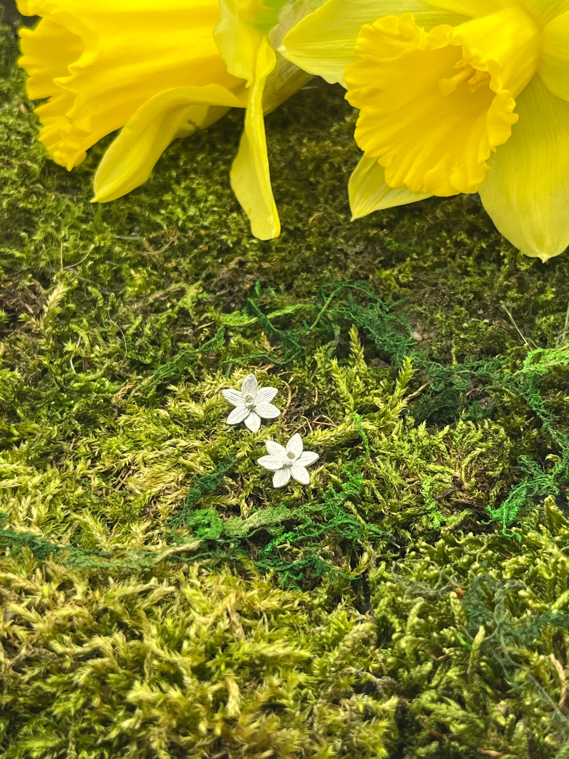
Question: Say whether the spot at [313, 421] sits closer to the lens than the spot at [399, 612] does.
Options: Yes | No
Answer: No

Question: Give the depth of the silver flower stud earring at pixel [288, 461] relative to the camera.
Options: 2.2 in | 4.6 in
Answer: 4.6 in

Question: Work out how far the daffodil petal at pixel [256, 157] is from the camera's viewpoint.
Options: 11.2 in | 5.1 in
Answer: 5.1 in

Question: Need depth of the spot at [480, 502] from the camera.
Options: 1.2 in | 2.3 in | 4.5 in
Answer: 4.5 in

